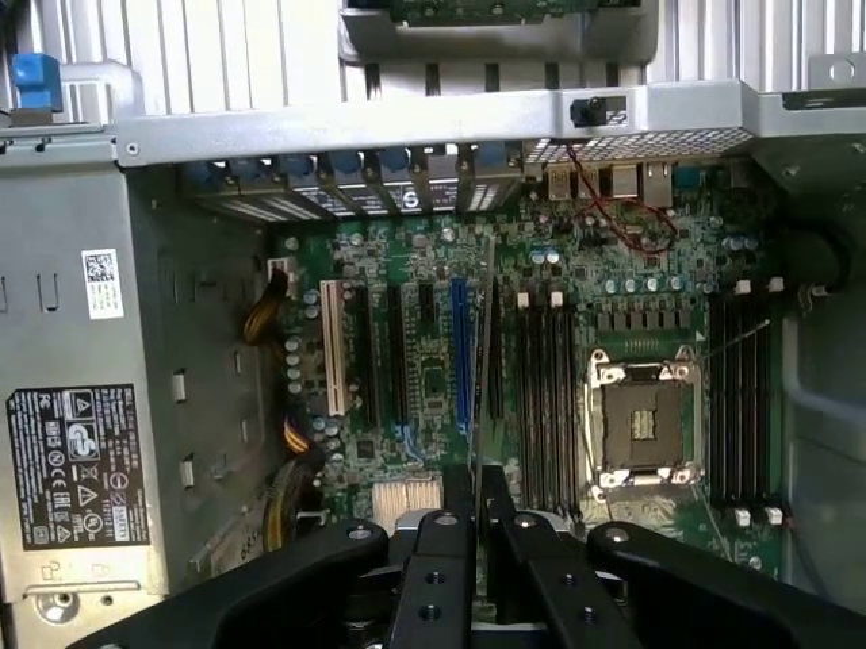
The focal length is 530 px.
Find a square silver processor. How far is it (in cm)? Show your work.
Pixel: (636, 431)
Opposite edges: (641, 362), (645, 484)
Size in pixels = sqrt((645 - 641)**2 + (484 - 362)**2) = 122 px
Actual size ~ 8.1 cm
Depth = focal length * actual size / size in pixels = 530 * 8.1 / 122 = 35.2 cm
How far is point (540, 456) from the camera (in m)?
0.35
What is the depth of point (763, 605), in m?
0.08
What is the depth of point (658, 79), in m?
0.35
